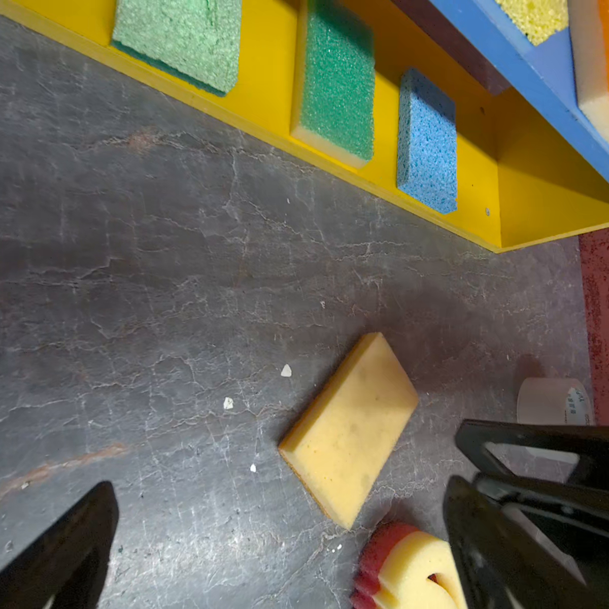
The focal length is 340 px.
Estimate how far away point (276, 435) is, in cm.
23.8
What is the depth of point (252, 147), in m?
0.254
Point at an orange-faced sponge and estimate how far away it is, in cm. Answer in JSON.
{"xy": [607, 47], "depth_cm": 20.7}
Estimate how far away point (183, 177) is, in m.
0.222
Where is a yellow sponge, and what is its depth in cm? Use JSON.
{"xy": [543, 26], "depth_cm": 17.5}
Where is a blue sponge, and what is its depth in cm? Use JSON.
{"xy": [428, 110], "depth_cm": 34.0}
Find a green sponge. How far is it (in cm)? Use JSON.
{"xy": [180, 34], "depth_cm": 19.9}
